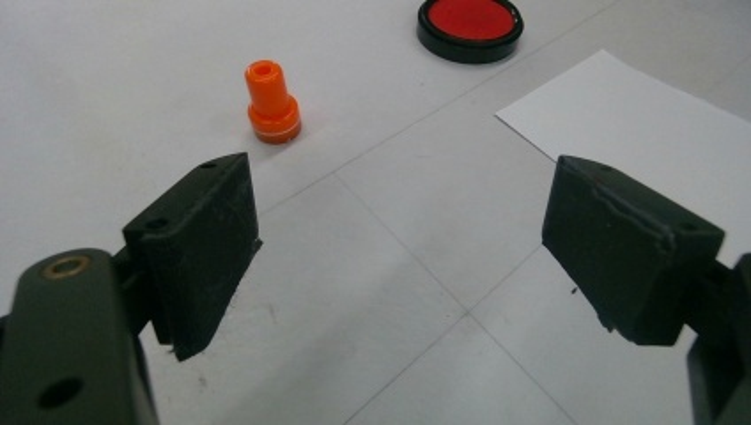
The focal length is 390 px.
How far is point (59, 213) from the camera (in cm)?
17.2
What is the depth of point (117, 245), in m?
0.16
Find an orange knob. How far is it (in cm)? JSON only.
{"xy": [271, 108], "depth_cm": 18.7}
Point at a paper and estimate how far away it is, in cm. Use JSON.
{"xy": [606, 115], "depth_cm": 21.7}
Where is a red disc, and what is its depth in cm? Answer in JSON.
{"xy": [473, 20], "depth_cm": 24.7}
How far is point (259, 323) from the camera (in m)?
0.15
